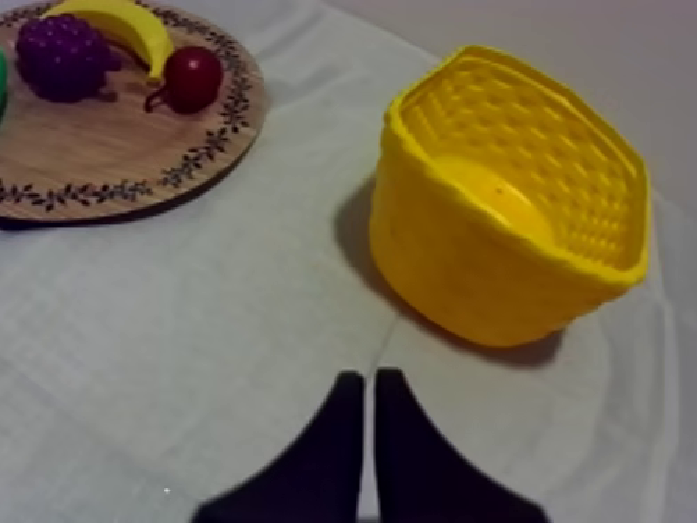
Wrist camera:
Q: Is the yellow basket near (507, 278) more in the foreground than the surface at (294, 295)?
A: yes
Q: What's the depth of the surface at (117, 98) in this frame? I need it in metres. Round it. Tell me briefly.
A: The surface at (117, 98) has a depth from the camera of 0.39 metres.
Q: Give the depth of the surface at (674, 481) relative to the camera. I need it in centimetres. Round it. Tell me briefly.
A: The camera is separated from the surface at (674, 481) by 31 centimetres.
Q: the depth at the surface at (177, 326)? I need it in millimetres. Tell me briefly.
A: From the viewpoint of this photo, the surface at (177, 326) is 284 millimetres away.
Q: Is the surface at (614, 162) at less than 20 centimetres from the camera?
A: no
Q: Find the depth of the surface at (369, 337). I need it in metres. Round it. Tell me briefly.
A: Looking through the camera, the surface at (369, 337) is about 0.32 metres away.
